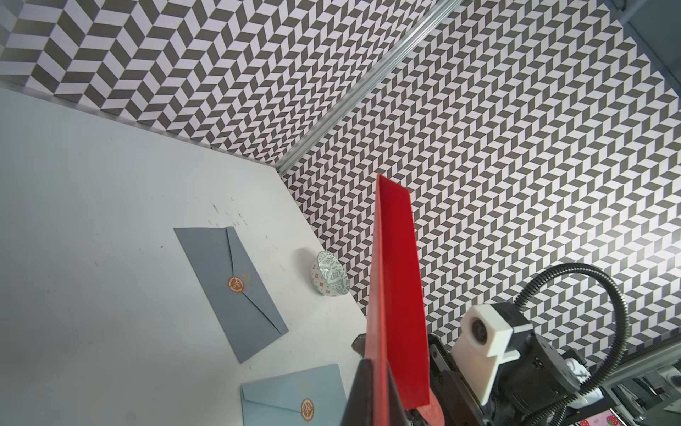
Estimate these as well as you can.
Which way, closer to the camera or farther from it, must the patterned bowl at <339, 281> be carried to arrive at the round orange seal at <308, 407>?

Closer.

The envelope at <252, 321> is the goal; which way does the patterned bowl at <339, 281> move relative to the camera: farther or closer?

Closer.

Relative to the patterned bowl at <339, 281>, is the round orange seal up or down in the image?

Down.

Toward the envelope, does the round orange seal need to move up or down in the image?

Up.

